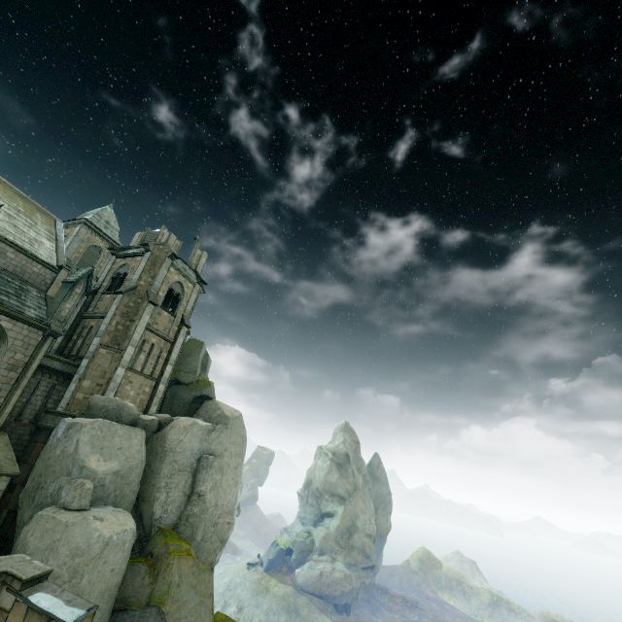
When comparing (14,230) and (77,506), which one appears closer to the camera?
(77,506)

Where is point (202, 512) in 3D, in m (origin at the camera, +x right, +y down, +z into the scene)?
(-7.50, 13.95, 21.52)

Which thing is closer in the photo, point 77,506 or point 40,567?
point 40,567

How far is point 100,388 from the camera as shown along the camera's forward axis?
71.1 ft

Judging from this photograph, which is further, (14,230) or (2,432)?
(14,230)

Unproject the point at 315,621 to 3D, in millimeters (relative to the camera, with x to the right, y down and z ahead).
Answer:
(617, 43806, 43875)

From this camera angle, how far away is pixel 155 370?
2594 centimetres

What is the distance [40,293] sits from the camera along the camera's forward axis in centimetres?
2200

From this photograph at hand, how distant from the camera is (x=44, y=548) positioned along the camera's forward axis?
45.9ft

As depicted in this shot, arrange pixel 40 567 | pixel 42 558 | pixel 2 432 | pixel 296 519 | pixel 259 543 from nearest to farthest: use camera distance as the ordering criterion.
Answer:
1. pixel 40 567
2. pixel 42 558
3. pixel 2 432
4. pixel 296 519
5. pixel 259 543

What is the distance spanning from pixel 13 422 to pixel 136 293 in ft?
36.3

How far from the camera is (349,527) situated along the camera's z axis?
5669cm

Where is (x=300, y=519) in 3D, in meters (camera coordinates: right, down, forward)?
(-2.02, 41.20, 61.47)

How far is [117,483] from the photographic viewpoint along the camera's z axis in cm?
1778

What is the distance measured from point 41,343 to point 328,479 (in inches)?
2290

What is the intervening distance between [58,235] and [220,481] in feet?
80.6

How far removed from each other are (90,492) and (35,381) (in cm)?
891

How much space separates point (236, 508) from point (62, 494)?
13006mm

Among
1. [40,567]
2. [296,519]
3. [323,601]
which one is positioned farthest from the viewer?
[296,519]

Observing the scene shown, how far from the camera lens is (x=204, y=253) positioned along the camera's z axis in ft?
107

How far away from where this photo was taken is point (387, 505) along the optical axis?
68812mm

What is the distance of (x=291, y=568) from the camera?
50.8m

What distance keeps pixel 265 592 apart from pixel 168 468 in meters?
41.3
